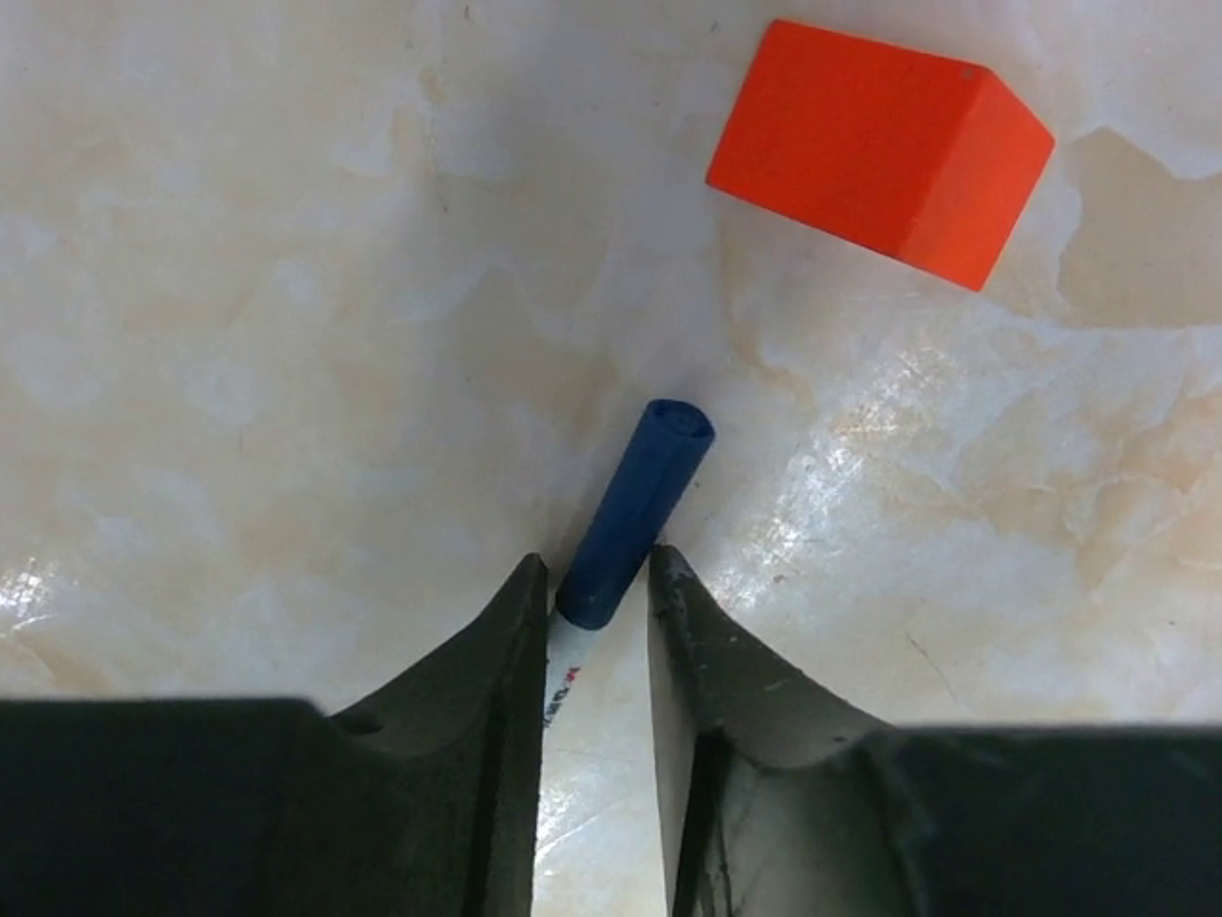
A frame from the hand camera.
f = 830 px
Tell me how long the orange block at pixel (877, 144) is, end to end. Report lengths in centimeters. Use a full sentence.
The object referred to as the orange block at pixel (877, 144) is roughly 4.7 cm long.
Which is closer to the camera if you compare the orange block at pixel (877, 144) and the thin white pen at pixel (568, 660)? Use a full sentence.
For the orange block at pixel (877, 144) versus the thin white pen at pixel (568, 660), closer to the camera is the orange block.
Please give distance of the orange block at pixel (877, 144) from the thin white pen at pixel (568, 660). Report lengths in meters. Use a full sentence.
Taking depth into account, the orange block at pixel (877, 144) and the thin white pen at pixel (568, 660) are 0.104 m apart.
